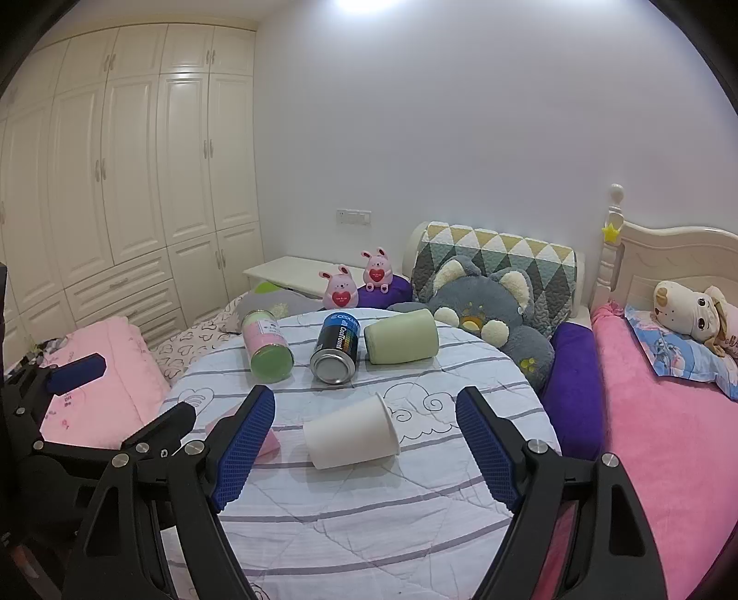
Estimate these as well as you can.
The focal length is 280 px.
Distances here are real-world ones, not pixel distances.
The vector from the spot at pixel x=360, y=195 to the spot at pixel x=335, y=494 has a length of fifty-eight inches.
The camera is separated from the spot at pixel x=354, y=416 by ten inches.
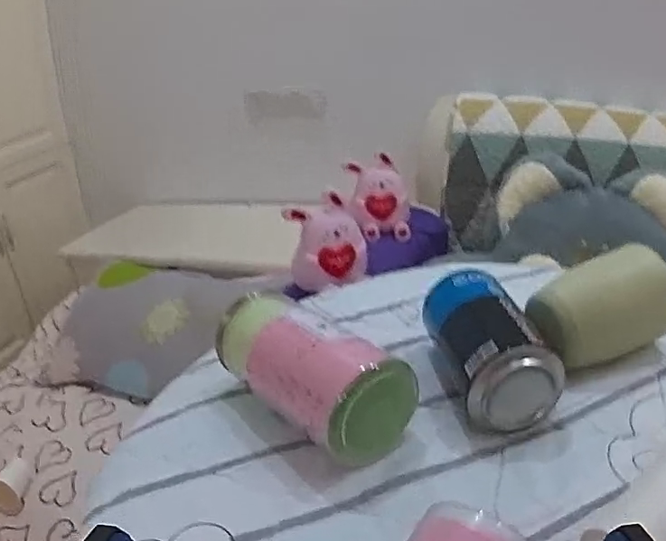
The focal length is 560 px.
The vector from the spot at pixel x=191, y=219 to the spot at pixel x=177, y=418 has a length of fifty-three inches.
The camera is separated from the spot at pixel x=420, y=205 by forty-seven inches.
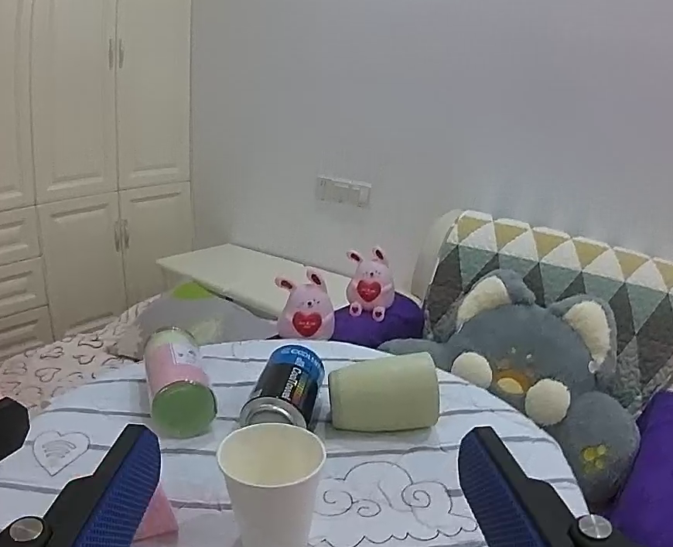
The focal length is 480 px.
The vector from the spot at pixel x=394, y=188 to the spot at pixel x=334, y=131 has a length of twelve inches.
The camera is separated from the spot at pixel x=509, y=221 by forty-eight inches.
